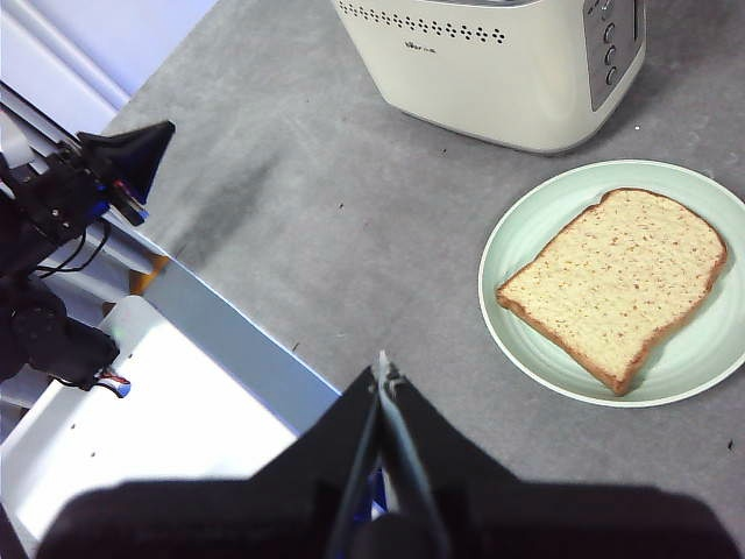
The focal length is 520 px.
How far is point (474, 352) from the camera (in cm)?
42.5
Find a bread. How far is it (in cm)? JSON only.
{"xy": [616, 283], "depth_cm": 38.3}
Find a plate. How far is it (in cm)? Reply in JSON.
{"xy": [518, 233], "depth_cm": 44.2}
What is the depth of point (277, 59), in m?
0.716
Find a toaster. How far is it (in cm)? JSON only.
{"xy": [489, 59], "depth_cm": 39.1}
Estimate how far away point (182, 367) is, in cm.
53.6
